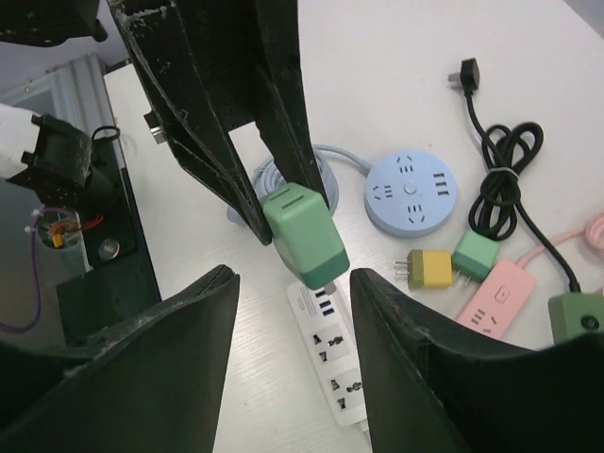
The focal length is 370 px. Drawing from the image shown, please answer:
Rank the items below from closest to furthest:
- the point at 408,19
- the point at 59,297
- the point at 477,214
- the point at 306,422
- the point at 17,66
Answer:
the point at 306,422 → the point at 477,214 → the point at 59,297 → the point at 408,19 → the point at 17,66

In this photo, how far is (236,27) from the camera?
0.542 feet

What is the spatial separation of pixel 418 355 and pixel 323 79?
21.58 inches

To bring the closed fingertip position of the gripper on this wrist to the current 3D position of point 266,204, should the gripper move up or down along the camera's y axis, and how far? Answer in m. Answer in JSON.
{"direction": "up", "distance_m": 0.029}

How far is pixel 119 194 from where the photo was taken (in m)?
0.529

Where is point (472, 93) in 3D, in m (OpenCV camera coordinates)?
(0.229, -0.172, 0.488)

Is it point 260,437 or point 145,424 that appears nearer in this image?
point 145,424

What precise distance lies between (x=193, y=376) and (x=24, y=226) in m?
0.593

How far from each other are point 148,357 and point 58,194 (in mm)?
463

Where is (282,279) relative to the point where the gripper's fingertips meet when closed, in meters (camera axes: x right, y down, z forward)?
(-0.019, 0.051, 0.313)

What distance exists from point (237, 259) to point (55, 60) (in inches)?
19.91

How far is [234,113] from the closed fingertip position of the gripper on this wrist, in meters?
0.094

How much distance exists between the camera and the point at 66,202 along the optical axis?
46.0 centimetres

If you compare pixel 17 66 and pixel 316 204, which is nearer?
pixel 316 204

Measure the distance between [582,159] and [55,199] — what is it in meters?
0.656

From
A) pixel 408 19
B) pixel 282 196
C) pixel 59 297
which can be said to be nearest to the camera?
pixel 282 196

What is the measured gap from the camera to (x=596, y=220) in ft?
1.367

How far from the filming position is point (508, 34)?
0.540 metres

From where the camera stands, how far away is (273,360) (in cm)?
43.1

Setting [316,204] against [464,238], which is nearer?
[316,204]

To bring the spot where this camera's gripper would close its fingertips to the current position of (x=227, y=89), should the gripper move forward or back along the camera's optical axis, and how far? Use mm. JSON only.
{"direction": "forward", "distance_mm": 32}

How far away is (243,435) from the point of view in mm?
409

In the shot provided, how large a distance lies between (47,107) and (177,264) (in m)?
0.389

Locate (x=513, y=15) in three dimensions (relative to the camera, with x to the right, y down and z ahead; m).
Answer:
(0.322, -0.312, 0.550)

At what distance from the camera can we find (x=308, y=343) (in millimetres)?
404

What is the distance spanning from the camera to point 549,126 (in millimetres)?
481

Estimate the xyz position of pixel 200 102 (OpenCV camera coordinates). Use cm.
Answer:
(-4.4, -5.4, 16.3)
